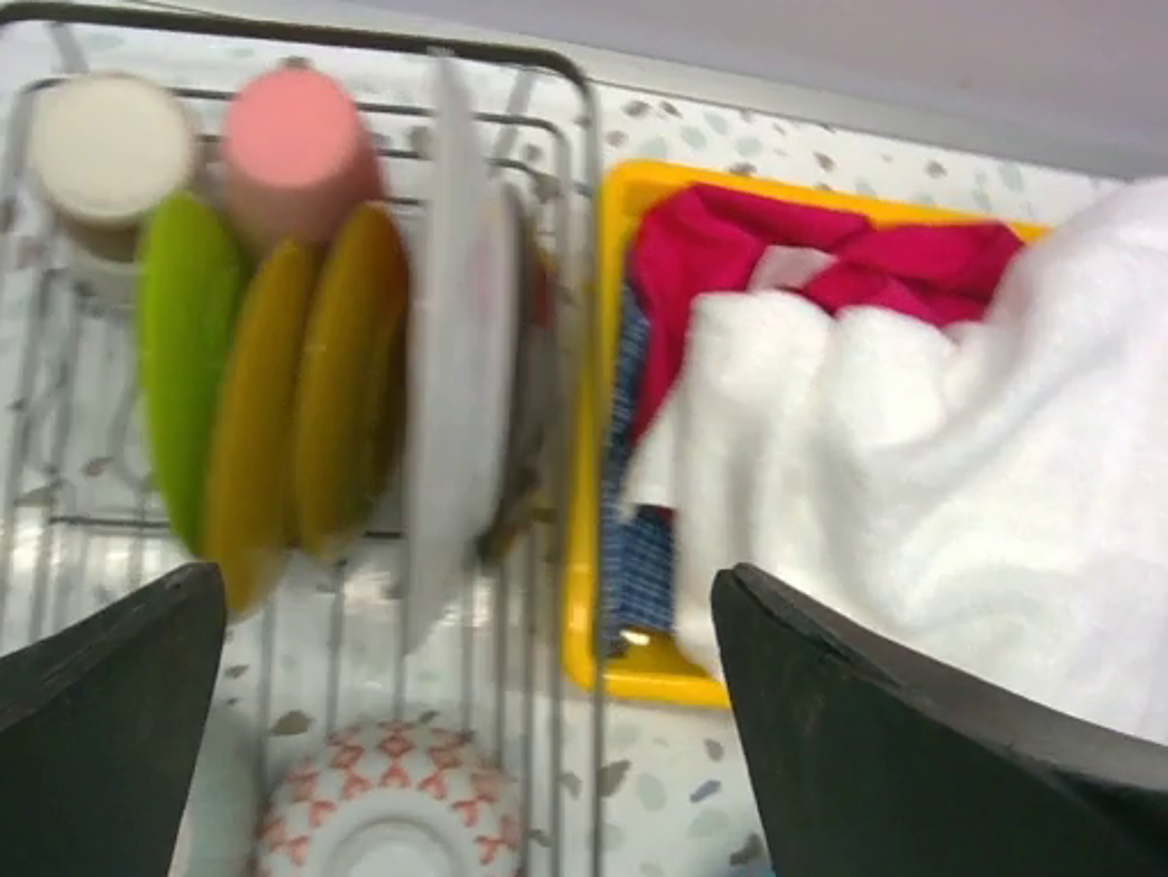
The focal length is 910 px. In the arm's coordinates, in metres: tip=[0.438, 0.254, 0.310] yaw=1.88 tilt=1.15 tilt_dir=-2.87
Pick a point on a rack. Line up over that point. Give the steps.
Rack: pixel (8, 501)
Going straight down, the gripper lands at: (415, 678)
Offset right in the image ≈ -0.194 m
Offset up in the image ≈ 0.080 m
Image right, in the arm's axes = (cos(yaw), sin(yaw)) = (cos(1.88), sin(1.88)) = (-0.304, 0.953)
Image up, in the arm's axes = (-sin(yaw), cos(yaw)) = (-0.953, -0.304)
Move = offset right × image right + offset up × image up = -0.194 × (-0.304, 0.953) + 0.080 × (-0.953, -0.304) = (-0.017, -0.209) m
Target = tip + move = (0.438, 0.254) + (-0.017, -0.209) = (0.421, 0.045) m
Length of the move = √((-0.017)² + (-0.209)²) = 0.210 m
Already lined up (within 0.02 m)? 0.210 ≥ 0.02, so no
